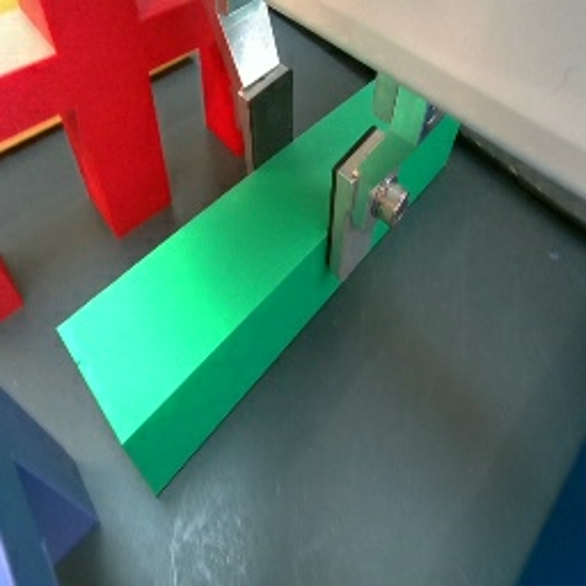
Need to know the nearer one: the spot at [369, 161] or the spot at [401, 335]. spot at [369, 161]
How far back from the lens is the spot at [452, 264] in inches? 7.0
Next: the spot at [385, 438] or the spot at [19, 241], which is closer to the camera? spot at [385, 438]
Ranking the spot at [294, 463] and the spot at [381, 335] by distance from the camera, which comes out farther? spot at [381, 335]
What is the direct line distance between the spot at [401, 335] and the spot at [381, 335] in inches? 0.4
